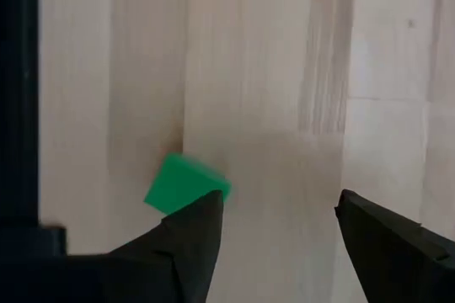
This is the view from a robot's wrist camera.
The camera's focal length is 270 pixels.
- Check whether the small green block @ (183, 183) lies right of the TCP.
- nope
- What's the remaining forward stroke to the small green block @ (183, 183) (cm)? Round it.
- Something like 3 cm.
